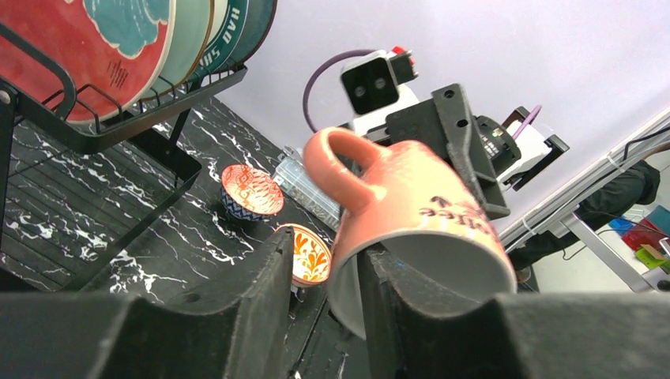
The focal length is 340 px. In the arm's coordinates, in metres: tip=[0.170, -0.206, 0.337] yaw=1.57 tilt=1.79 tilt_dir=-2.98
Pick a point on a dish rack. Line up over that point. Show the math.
Dish rack: at (77, 211)
Spot straight below the gripper: below the image
Offset right in the image ≈ -0.165 m
Offset up in the image ≈ 0.235 m
Image right, in the arm's axes = (cos(yaw), sin(yaw)) = (cos(1.57), sin(1.57)) = (0.001, 1.000)
Image up, in the arm's axes = (-sin(yaw), cos(yaw)) = (-1.000, 0.001)
Move = offset right * image right + offset up * image up = -0.165 * (0.001, 1.000) + 0.235 * (-1.000, 0.001) = (-0.235, -0.165) m
New position = tip + move = (0.170, -0.206) + (-0.235, -0.165) = (-0.065, -0.371) m
Length of the move = sqrt((-0.235)^2 + (-0.165)^2) = 0.287 m
Lined up to begin with (within 0.02 m)? 0.287 >= 0.02, so no
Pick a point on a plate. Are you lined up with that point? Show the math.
Plate: at (105, 37)
Spot straight below the gripper: below the image
Offset right in the image ≈ -0.152 m
Offset up in the image ≈ 0.133 m
Image right, in the arm's axes = (cos(yaw), sin(yaw)) = (cos(1.57), sin(1.57)) = (0.001, 1.000)
Image up, in the arm's axes = (-sin(yaw), cos(yaw)) = (-1.000, 0.001)
Move = offset right * image right + offset up * image up = -0.152 * (0.001, 1.000) + 0.133 * (-1.000, 0.001) = (-0.133, -0.152) m
New position = tip + move = (0.170, -0.206) + (-0.133, -0.152) = (0.037, -0.358) m
Length of the move = sqrt((-0.133)^2 + (-0.152)^2) = 0.202 m
Lined up (within 0.02 m)? 0.202 >= 0.02, so no
